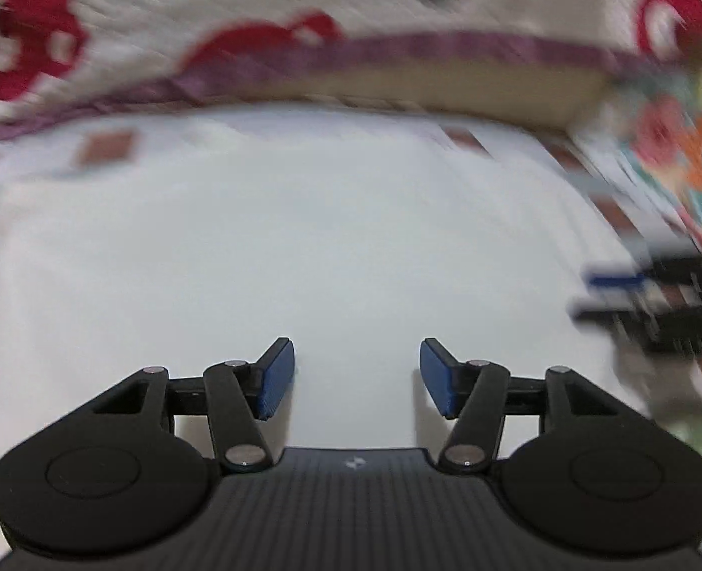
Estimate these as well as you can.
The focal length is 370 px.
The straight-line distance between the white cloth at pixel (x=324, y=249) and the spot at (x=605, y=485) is 21.2 cm.
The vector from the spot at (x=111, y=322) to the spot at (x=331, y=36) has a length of 36.4 cm.
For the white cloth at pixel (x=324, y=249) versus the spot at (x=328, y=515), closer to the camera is the spot at (x=328, y=515).
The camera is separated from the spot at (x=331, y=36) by 35.5 cm.
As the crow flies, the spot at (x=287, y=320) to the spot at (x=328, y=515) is 16.5 cm.
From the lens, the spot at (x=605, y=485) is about 4.7 cm away.
